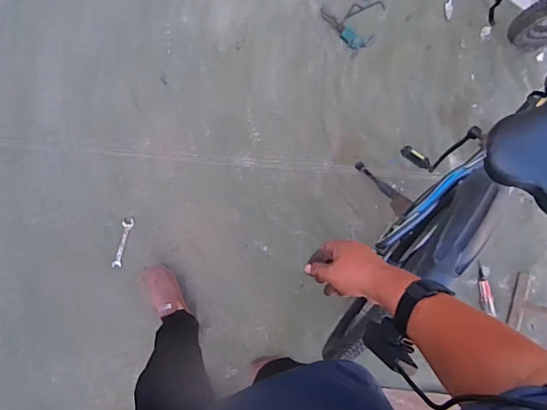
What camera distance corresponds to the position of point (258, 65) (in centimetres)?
129.4

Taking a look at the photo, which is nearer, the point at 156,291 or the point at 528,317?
the point at 156,291

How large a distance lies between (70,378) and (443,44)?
4.878ft

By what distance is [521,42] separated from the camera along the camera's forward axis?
1.319 metres

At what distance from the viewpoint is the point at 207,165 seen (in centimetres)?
128.2

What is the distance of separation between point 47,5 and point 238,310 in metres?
1.034

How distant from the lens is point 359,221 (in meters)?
1.312

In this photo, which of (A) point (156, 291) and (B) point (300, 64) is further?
(B) point (300, 64)

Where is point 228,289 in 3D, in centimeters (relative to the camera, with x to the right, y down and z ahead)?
(-13.5, 25.1, 128.9)

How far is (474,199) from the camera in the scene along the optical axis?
0.715m

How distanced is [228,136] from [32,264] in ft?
2.229

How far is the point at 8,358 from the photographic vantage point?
1205 mm

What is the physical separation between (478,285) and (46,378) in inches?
51.07

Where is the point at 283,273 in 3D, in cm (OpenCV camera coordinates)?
(2.9, 20.2, 129.8)

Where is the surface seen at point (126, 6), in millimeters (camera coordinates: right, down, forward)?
(-423, -570, 1227)

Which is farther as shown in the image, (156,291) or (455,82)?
(455,82)

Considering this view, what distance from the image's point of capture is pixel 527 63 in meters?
1.413

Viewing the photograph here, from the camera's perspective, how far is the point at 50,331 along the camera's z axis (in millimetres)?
1219

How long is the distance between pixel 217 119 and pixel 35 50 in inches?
21.55

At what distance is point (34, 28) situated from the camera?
3.905ft

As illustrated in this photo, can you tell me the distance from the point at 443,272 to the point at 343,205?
0.666 meters
